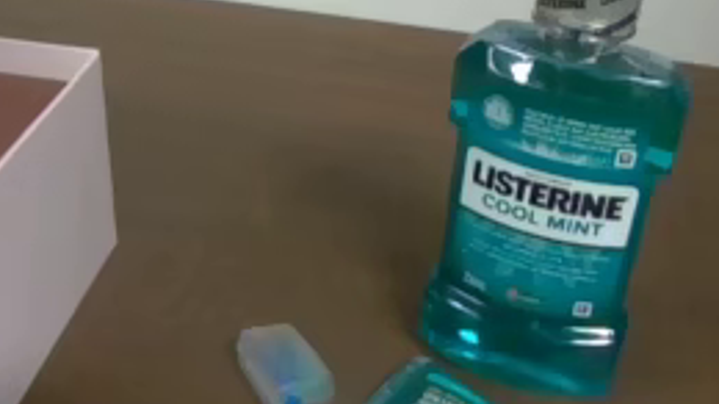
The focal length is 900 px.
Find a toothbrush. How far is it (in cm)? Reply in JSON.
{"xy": [277, 358], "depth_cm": 31.9}
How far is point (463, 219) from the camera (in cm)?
31.9
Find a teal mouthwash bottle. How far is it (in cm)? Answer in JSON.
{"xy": [568, 95], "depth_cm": 27.7}
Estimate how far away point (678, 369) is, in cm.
35.7
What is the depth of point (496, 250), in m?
0.313
